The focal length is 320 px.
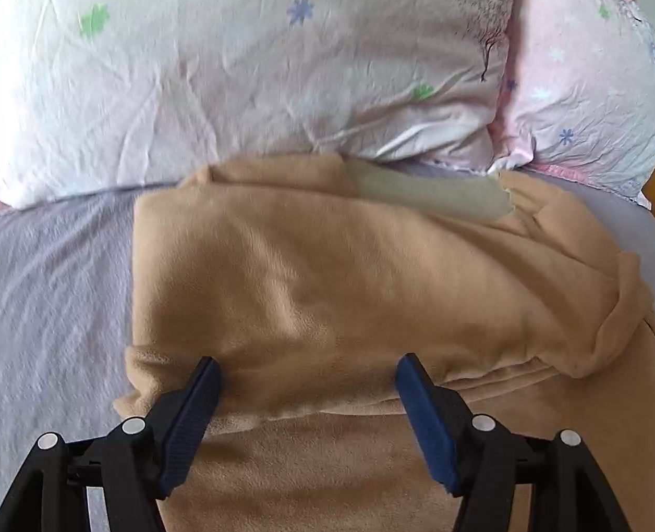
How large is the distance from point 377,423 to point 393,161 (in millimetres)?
229

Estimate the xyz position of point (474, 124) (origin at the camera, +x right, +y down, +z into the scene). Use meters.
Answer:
(0.140, -0.135, 0.263)

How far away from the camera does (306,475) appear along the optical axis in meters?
0.108

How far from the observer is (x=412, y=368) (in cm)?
10.3

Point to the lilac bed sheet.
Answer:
(14, 315)

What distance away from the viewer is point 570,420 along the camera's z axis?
0.131 m

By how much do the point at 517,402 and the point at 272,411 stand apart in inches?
4.98

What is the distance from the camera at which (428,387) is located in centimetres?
9.3

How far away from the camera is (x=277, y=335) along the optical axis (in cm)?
12.7

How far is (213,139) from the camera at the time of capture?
20.3 centimetres

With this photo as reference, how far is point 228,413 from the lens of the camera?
10.6 centimetres

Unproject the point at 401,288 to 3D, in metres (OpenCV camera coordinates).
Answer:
(0.036, 0.011, 0.153)

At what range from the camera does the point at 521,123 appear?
31.1 cm

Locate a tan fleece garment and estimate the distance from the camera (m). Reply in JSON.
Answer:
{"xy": [337, 305], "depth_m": 0.141}

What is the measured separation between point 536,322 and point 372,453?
0.108m

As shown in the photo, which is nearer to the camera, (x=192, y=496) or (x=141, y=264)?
(x=192, y=496)

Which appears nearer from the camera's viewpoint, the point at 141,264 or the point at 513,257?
the point at 141,264

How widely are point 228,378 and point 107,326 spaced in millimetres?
90

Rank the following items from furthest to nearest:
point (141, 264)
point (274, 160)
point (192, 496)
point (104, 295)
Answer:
point (274, 160) → point (104, 295) → point (141, 264) → point (192, 496)
